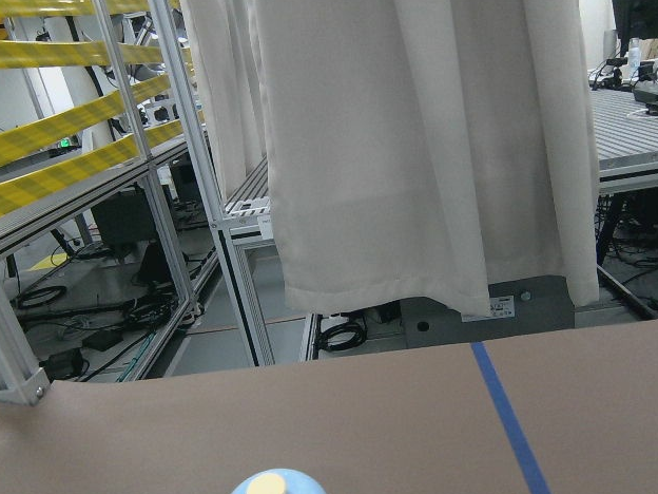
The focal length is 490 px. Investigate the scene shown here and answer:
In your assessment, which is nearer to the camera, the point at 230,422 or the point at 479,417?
the point at 479,417

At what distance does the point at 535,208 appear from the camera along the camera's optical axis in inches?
38.01

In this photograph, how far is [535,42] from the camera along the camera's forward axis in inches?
31.08

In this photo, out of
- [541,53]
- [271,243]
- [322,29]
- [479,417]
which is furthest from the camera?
[271,243]

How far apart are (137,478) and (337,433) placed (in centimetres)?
13.7

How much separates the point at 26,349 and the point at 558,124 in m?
0.806

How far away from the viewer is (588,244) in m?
0.867

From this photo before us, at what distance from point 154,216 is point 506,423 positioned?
2.109 meters

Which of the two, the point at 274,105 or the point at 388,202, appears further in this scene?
the point at 388,202

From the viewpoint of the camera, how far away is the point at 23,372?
0.413 metres

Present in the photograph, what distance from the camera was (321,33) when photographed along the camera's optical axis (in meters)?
0.871

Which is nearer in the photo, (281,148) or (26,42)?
(281,148)

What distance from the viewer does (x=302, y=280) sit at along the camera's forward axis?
3.305 ft

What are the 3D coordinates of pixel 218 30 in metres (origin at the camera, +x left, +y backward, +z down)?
(0.263, -1.169, -0.518)

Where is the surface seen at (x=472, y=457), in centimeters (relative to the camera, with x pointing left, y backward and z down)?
(-8.6, -29.4, 12.6)

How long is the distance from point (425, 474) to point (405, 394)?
7.4 centimetres

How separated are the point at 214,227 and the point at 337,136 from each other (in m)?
0.312

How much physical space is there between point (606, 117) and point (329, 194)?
0.816 meters

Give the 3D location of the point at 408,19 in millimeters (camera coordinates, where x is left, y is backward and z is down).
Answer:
(-127, -782, -362)

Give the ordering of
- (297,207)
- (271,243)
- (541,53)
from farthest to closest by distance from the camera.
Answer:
(271,243) → (297,207) → (541,53)

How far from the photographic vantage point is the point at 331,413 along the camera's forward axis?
35.3 centimetres

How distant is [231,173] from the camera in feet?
3.952

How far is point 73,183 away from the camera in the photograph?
161.1cm
